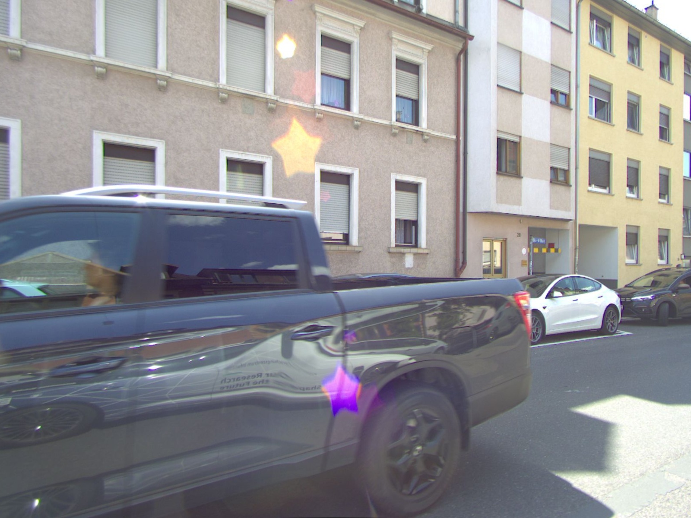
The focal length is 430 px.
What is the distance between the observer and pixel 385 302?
251cm

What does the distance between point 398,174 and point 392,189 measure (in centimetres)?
43

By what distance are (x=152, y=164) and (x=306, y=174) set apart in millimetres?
3522

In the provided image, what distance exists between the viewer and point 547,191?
14.8 metres

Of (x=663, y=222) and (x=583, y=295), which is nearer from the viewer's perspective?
(x=583, y=295)

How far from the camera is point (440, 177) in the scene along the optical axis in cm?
1282

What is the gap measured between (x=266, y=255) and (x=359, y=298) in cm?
63

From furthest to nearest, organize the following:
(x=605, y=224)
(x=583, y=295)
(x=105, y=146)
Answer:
(x=605, y=224) > (x=583, y=295) > (x=105, y=146)

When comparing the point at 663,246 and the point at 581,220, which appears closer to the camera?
the point at 581,220

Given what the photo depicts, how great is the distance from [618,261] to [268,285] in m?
20.2

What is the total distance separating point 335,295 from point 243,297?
51 centimetres

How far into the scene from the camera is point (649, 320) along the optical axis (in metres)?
12.8

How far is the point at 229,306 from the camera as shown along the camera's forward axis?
2231 millimetres

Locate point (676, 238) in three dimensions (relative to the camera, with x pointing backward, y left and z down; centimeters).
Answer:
(-2137, -1630, -99)

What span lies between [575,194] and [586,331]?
25.6ft

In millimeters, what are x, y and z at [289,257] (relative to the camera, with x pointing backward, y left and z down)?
(-3876, 519, -10)

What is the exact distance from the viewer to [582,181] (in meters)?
16.8

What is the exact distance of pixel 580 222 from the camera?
17.1m

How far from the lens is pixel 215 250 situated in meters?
2.42

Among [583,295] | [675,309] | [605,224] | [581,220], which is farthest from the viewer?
[605,224]

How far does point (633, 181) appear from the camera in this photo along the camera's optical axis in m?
19.2

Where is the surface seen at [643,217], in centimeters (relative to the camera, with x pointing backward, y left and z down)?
(-1956, -1346, -179)

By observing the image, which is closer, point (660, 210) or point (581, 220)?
point (581, 220)
